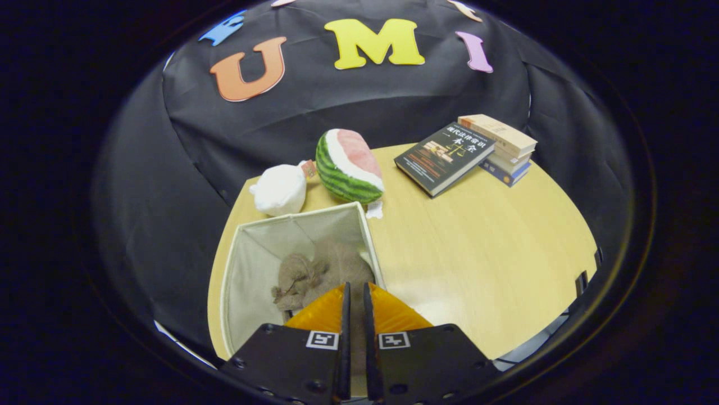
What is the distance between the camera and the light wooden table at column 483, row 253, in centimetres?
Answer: 29.6 centimetres
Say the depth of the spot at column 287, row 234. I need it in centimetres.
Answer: 25.7 centimetres
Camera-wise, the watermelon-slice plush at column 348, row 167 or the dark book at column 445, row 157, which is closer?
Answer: the watermelon-slice plush
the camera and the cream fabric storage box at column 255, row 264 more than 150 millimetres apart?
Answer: yes
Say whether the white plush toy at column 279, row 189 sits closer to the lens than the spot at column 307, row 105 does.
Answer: yes
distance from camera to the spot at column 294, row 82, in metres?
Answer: 0.468 metres
